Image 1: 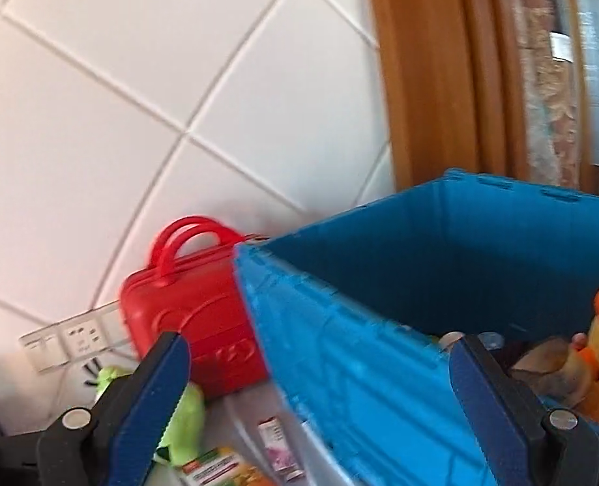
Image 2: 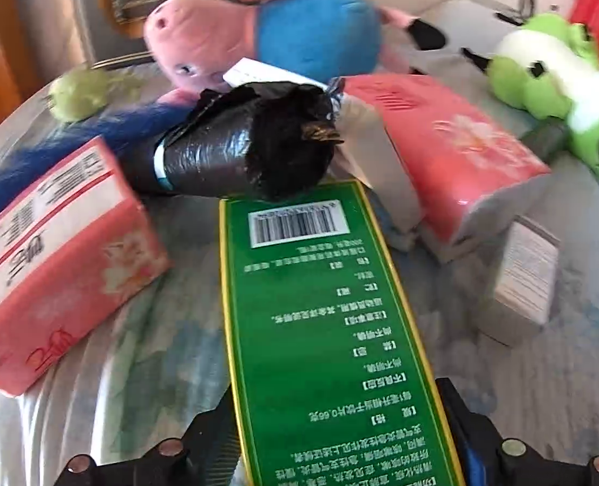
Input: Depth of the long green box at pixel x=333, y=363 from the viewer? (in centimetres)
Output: approx. 8 centimeters
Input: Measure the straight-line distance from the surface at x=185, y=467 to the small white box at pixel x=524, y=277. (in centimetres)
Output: approx. 15 centimeters
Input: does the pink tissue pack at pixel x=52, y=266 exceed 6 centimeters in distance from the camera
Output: yes
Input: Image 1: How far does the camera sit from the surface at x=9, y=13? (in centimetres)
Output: approx. 45 centimeters
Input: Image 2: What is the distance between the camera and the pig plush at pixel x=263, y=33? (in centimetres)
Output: approx. 21 centimeters
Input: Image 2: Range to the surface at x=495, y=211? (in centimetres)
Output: approx. 13 centimeters
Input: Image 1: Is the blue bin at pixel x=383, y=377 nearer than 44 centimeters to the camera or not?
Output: yes
